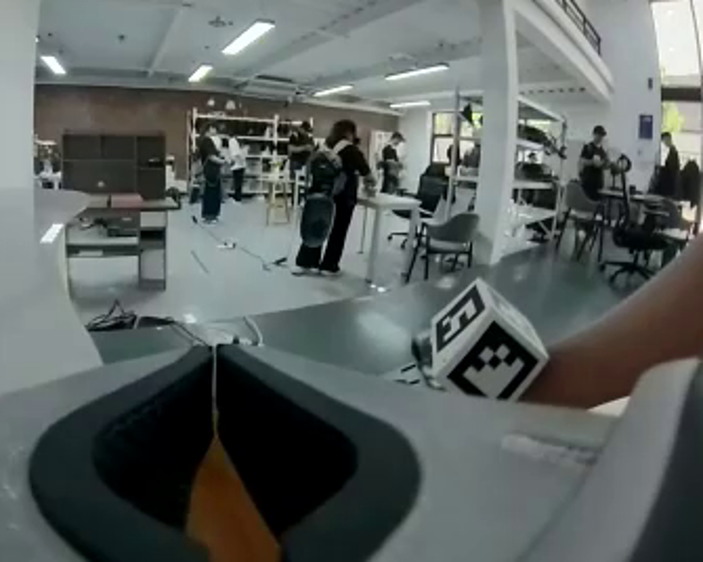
Input: Does point column 320, row 57 sit beyond the 1.8 m mark from the camera? (yes/no)
Output: Yes.
Input: How far back from the lens is point column 64, row 72 in m?
Output: Its depth is about 2.44 m.
Input: What's the spatial distance between point column 257, row 221 and point column 502, row 61 in m?
Output: Straight line: 3.75 m.
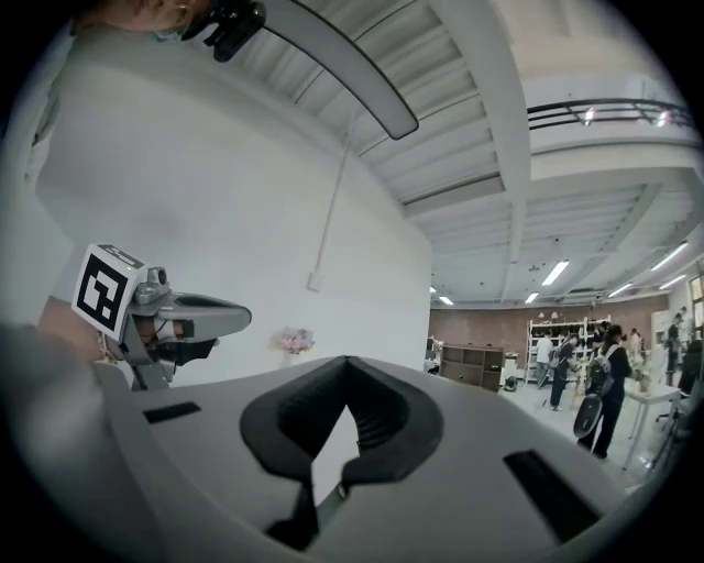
Input: Does point column 312, row 207 sit beyond the 2 m mark from the camera? (yes/no)
Output: No.
Input: How far back from the lens is point column 231, row 211 in m?
Output: Its depth is about 0.66 m.
Input: What's the spatial distance between point column 415, row 343 and point column 465, row 228 in m?
Output: Straight line: 1.74 m.
